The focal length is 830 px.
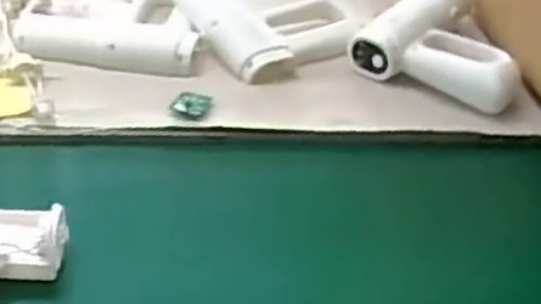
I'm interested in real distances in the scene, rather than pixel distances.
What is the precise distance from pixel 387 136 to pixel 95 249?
309 mm

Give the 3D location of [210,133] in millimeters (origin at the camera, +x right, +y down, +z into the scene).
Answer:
(-60, -19, 824)

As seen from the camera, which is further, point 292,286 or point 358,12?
point 358,12

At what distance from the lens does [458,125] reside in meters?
0.86

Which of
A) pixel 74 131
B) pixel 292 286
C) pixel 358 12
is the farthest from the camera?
pixel 358 12

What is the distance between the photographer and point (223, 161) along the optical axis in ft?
2.61

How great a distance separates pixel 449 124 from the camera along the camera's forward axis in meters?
0.86

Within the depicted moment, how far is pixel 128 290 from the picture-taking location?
74.9 centimetres

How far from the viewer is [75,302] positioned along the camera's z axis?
754 mm

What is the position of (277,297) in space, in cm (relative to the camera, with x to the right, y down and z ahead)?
(0.6, 12.6, 72.4)

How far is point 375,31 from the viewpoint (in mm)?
928

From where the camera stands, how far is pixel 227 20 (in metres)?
0.93

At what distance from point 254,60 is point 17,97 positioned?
10.05 inches

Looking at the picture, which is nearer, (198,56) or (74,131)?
(74,131)

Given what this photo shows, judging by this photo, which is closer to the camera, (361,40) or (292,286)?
(292,286)

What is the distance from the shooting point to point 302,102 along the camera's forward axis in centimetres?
87.7

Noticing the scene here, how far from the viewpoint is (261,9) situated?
0.99m

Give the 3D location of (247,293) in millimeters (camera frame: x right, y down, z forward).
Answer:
(-20, 125, 731)

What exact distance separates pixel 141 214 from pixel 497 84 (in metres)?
0.39

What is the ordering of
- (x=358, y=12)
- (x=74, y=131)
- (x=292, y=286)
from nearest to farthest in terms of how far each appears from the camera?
1. (x=292, y=286)
2. (x=74, y=131)
3. (x=358, y=12)

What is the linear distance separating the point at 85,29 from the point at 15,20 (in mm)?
83

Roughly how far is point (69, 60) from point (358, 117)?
1.060 ft

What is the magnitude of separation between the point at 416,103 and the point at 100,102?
33.3cm
